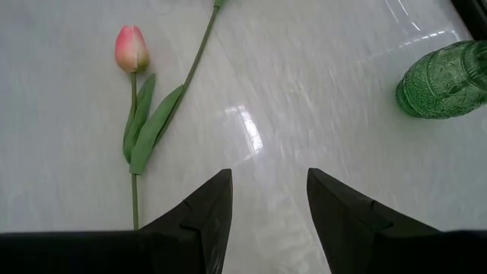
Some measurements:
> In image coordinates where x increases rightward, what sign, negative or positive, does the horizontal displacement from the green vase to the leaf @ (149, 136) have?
Negative
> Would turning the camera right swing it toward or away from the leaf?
Away from
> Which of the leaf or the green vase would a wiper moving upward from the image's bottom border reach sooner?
The leaf
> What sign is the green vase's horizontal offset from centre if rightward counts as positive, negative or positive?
Positive
